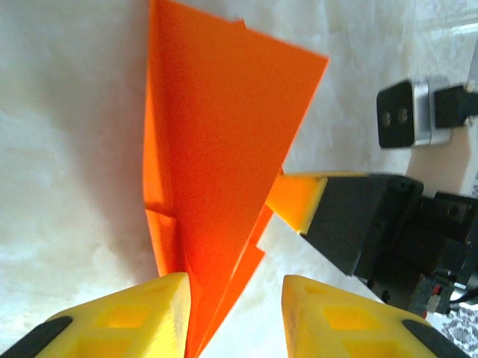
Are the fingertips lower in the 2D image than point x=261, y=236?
Yes.
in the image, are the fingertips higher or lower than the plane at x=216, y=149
Lower.
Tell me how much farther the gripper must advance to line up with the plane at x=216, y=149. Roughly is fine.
Approximately 2in.
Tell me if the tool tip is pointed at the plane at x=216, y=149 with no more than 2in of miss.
Yes.
